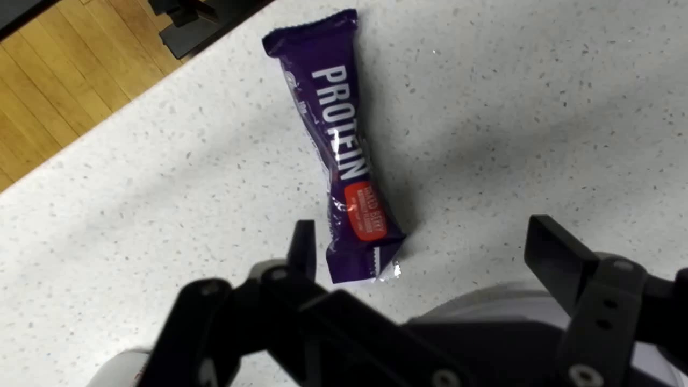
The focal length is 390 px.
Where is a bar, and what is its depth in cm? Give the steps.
Position in the image: (335, 123)
Opposite edges: (308, 23), (380, 276)
Apparent size = √((380 − 308)² + (276 − 23)²) = 263 px
Physical size ≈ 14.2 cm
Distance from the camera = focal length × physical size ÷ apparent size = 390 × 14.2 ÷ 263 = 21.1 cm
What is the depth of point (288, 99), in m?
0.221
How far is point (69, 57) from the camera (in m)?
1.012
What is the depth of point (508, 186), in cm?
24.3
